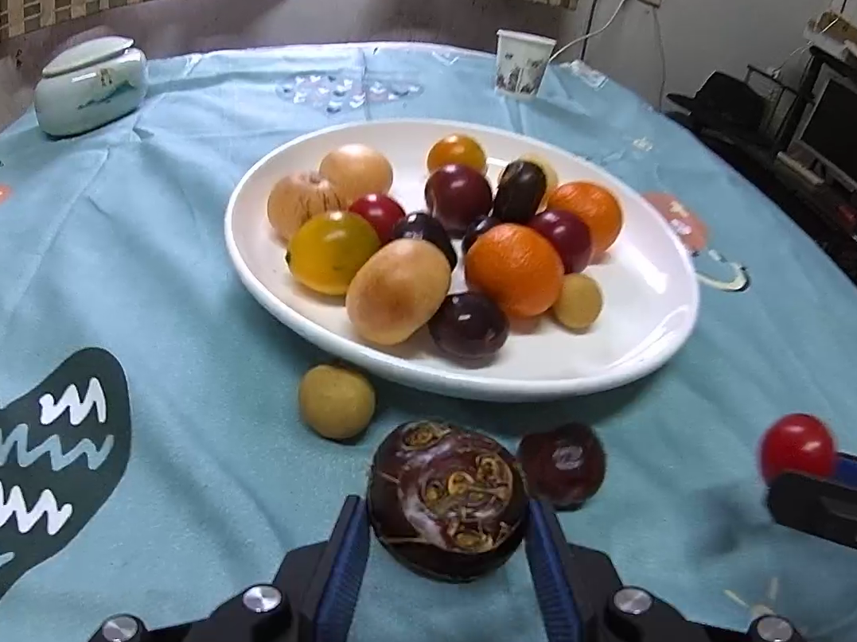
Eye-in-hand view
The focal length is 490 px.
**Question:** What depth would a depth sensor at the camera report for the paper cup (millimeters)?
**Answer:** It's roughly 485 mm from the lens.

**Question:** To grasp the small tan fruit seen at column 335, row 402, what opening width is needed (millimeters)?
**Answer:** The small tan fruit seen at column 335, row 402: about 30 mm.

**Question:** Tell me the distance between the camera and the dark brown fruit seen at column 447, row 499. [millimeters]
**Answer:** The dark brown fruit seen at column 447, row 499 sits about 110 mm away.

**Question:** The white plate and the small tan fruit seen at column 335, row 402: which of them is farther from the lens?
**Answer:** My answer is the white plate.

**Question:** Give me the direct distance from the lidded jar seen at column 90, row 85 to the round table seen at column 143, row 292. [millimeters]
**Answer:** About 330 mm, straight-line.

